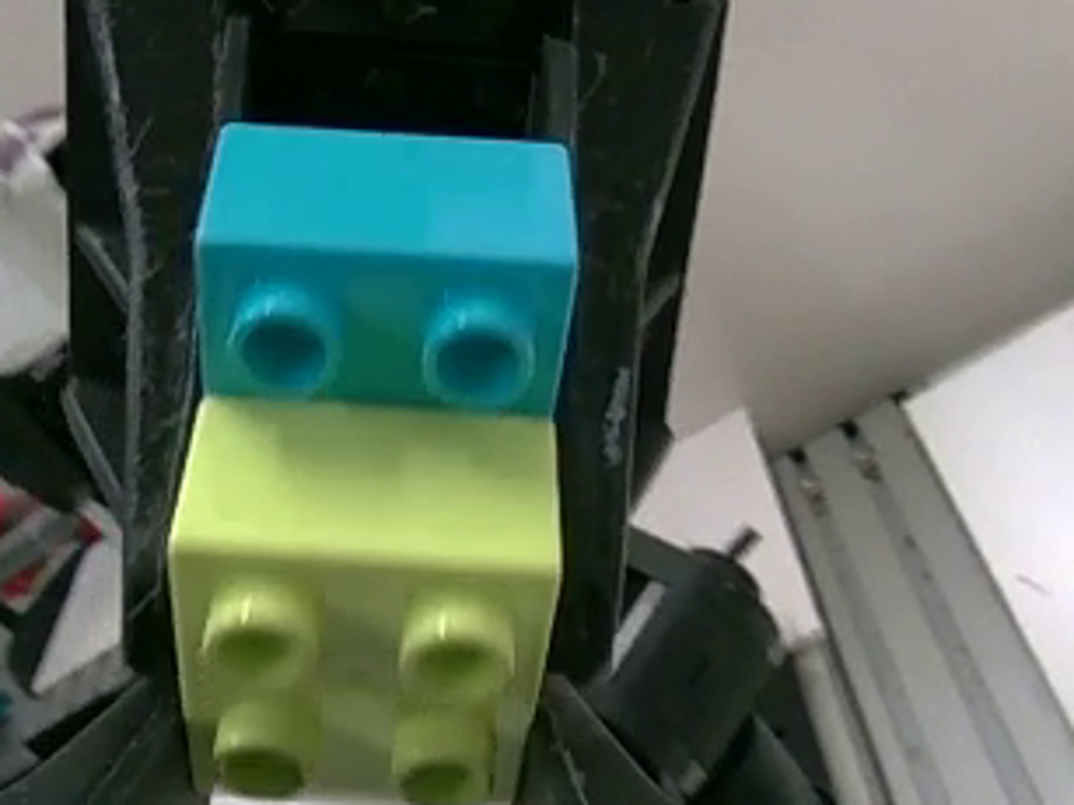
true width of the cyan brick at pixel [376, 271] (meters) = 0.03
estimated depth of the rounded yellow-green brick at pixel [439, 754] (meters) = 0.12
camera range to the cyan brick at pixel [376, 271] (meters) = 0.11
